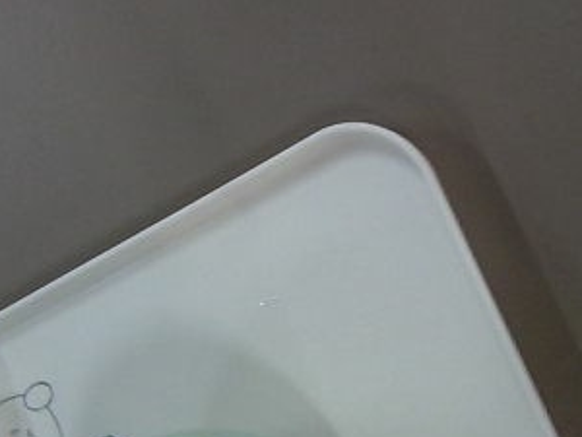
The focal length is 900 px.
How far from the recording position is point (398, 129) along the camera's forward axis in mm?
328

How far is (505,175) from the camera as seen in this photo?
312mm

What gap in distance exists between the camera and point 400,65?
325mm

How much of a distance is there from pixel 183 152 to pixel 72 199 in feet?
0.205

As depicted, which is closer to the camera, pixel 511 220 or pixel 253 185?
pixel 511 220

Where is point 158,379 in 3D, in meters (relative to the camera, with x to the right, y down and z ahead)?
(-0.056, 0.068, 0.394)

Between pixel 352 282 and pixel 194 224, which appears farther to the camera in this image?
pixel 194 224

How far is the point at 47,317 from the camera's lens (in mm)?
419

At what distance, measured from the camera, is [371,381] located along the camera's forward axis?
345mm

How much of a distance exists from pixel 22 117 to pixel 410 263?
0.193m

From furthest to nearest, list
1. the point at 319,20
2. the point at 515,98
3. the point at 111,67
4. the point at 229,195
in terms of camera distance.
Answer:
1. the point at 111,67
2. the point at 229,195
3. the point at 319,20
4. the point at 515,98

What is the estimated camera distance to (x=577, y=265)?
304 mm

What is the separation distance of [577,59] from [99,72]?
20.1 cm

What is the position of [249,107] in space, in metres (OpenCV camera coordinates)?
(-0.016, -0.044, 0.357)

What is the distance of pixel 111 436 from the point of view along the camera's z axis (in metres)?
0.411

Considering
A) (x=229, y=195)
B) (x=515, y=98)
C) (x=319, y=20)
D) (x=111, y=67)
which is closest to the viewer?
(x=515, y=98)

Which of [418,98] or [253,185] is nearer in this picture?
[418,98]

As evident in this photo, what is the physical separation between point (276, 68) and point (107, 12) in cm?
8.4

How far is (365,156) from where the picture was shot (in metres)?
0.334

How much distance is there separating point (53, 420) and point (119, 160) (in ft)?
0.415

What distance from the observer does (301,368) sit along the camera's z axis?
1.178 feet

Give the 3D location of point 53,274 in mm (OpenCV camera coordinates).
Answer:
(-106, 25, 418)

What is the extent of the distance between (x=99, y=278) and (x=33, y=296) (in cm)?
3.2
